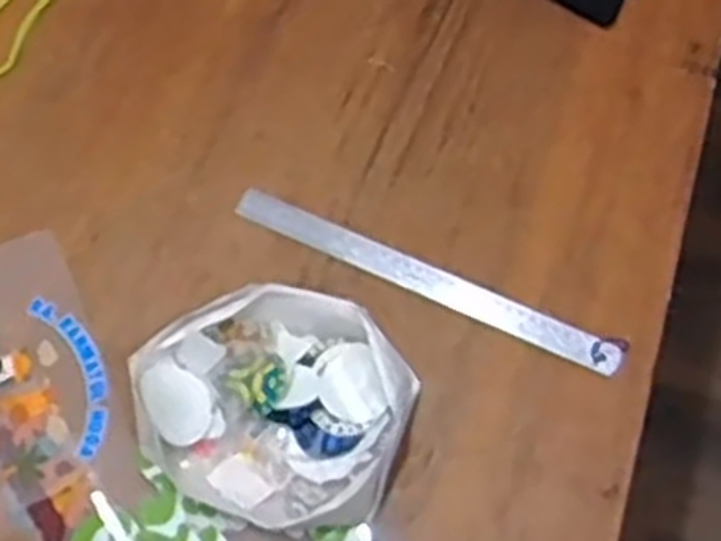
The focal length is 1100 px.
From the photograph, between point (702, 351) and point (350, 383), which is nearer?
point (350, 383)

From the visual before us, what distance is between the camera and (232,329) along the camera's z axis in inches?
33.64

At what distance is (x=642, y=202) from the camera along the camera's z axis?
2.923ft

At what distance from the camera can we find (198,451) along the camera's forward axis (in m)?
0.839

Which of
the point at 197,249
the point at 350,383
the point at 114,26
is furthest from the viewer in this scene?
the point at 114,26

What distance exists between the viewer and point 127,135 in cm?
96.0

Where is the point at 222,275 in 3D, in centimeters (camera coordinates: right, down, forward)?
(-10.9, 0.3, 90.0)

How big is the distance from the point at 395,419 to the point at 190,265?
0.220 meters

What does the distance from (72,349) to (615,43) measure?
20.81 inches

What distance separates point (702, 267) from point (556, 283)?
91.5 centimetres

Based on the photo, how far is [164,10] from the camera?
1007 millimetres

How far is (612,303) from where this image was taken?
854 mm

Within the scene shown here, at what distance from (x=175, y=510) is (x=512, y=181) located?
1.205ft

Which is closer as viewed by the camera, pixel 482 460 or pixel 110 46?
pixel 482 460

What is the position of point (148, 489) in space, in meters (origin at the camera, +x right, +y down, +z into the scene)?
(-0.153, 0.158, 0.838)

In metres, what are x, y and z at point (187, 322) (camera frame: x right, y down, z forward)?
(-0.127, 0.038, 0.846)

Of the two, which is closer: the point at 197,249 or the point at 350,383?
the point at 350,383

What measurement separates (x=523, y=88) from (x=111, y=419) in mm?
433

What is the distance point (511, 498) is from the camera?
31.99 inches

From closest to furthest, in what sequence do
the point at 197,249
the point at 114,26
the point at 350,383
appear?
1. the point at 350,383
2. the point at 197,249
3. the point at 114,26

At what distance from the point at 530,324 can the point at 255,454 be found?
23.0 cm

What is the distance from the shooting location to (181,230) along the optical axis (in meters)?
0.920

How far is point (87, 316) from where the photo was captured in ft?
2.954
